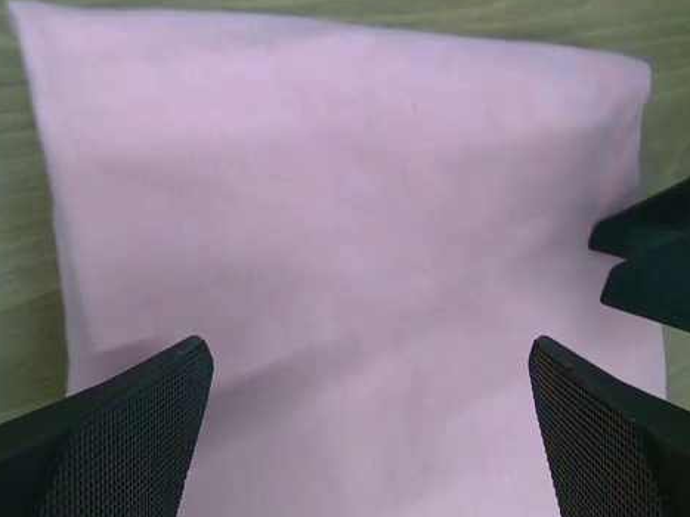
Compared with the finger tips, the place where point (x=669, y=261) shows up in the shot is higher.
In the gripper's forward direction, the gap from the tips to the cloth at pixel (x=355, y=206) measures 8 centimetres.
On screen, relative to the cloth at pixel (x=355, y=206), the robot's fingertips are lower.
